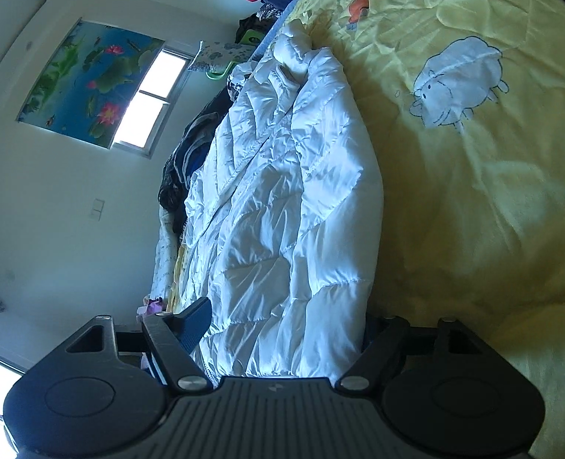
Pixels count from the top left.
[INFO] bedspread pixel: x=483, y=230
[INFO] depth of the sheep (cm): 12
